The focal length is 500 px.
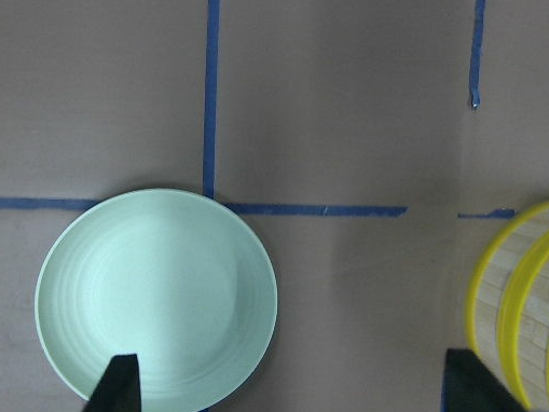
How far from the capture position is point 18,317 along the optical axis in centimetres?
42.5

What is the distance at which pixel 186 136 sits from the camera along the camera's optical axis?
17.04 inches

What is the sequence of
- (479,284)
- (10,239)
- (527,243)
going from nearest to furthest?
1. (10,239)
2. (527,243)
3. (479,284)

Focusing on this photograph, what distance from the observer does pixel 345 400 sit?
49.4cm

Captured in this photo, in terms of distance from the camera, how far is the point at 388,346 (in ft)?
1.623

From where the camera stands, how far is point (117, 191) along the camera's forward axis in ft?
1.403

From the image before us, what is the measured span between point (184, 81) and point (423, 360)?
35.1 cm

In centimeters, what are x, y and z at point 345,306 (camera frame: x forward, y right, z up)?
(48.1, 6.7, -9.5)

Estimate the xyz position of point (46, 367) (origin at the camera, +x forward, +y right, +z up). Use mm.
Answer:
(435, -200, -142)

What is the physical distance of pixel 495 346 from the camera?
1.512 feet

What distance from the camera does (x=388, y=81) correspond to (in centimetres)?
46.1

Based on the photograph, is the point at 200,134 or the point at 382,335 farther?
the point at 382,335

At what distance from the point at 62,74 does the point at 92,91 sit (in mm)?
27

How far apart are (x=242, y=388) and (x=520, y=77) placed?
0.396 metres

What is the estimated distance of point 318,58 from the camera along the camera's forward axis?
44.7 centimetres

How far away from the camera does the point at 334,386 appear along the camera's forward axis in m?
0.490

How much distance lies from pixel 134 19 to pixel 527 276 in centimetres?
39.5

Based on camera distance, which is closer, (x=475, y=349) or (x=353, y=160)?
(x=353, y=160)

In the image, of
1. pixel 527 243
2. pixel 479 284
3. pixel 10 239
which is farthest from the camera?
pixel 479 284

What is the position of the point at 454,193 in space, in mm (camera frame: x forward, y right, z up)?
(488, 172, 12)

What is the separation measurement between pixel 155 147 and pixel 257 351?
0.657ft

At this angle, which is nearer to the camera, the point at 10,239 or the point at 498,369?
the point at 10,239

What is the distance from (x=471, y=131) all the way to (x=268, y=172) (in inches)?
7.88
